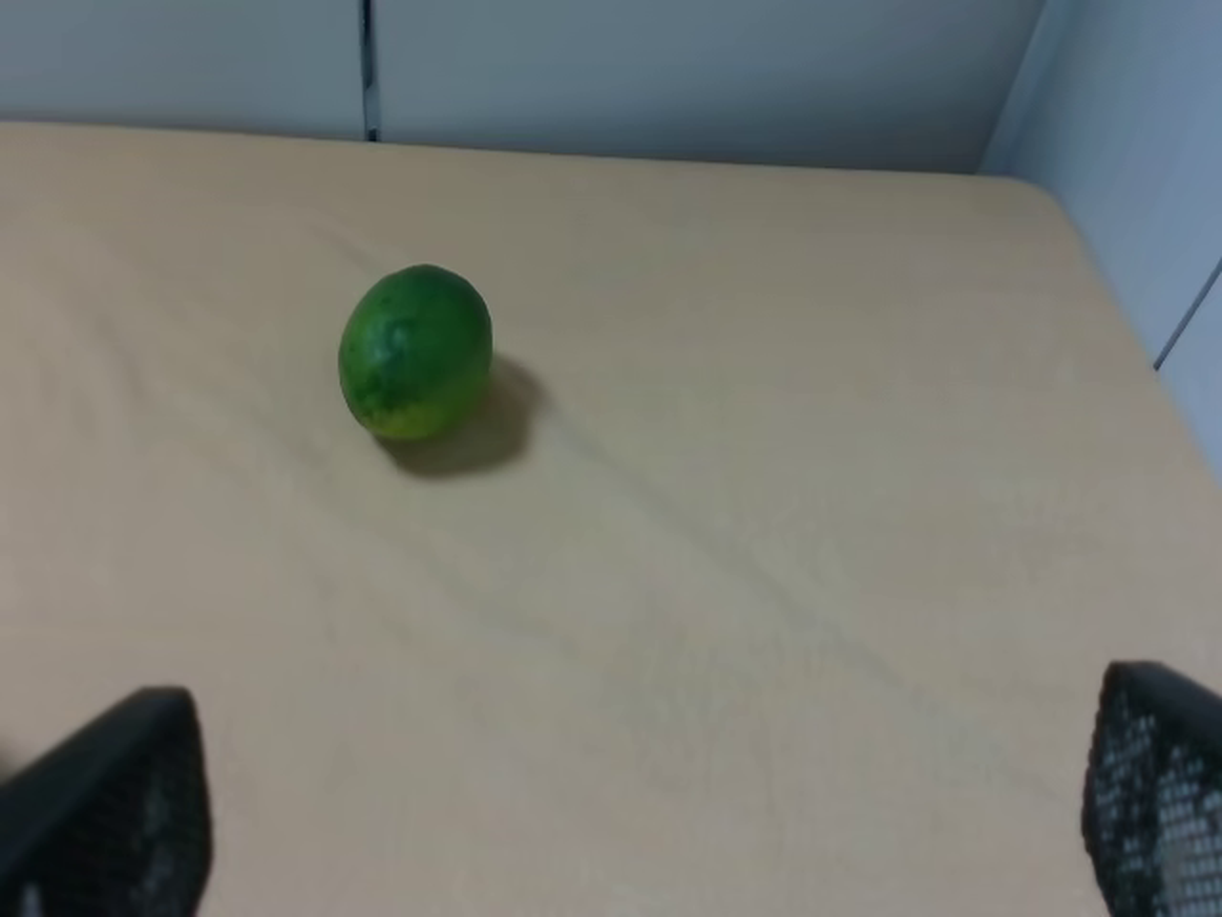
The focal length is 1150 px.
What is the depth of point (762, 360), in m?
0.55
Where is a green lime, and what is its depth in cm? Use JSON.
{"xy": [415, 352], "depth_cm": 45.2}
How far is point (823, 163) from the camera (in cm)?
70.5
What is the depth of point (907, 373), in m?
0.55
